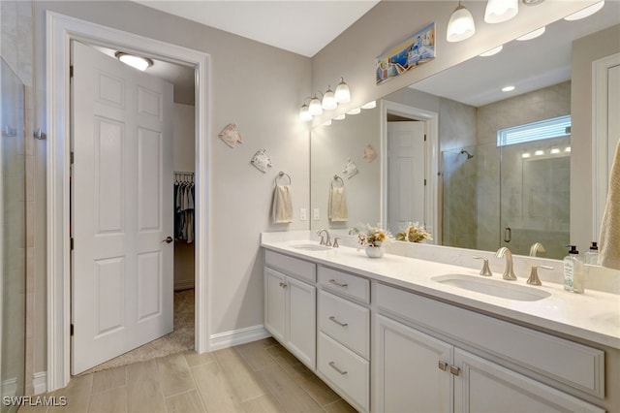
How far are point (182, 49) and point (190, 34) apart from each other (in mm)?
158

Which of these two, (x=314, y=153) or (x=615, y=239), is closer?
(x=615, y=239)

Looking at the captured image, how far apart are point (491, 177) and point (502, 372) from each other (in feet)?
3.16

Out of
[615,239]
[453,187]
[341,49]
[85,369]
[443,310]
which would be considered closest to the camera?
[615,239]

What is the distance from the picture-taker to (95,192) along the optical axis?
2.19m

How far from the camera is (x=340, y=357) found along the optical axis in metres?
1.72

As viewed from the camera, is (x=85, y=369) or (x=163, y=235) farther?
(x=163, y=235)

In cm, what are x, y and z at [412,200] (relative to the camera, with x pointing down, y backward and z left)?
(-4, -204, -71)

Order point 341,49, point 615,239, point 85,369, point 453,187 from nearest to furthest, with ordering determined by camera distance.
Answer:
1. point 615,239
2. point 453,187
3. point 85,369
4. point 341,49

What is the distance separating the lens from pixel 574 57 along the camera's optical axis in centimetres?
126

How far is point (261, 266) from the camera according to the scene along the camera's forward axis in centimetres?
273

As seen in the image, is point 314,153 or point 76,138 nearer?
point 76,138

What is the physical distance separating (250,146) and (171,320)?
1798mm

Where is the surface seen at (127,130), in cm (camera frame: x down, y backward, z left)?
(-62, -241, 150)

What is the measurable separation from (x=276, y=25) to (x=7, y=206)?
7.29ft

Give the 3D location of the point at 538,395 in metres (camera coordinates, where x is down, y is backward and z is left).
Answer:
(0.58, -0.91, -0.71)

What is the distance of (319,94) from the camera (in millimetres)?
2893

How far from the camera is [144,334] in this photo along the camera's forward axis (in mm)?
2547

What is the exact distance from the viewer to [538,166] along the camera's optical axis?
137 centimetres

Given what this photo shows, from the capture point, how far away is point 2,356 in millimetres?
1565

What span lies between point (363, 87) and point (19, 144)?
2.34m

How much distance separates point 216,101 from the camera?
2494 mm

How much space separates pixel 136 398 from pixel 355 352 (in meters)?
1.43
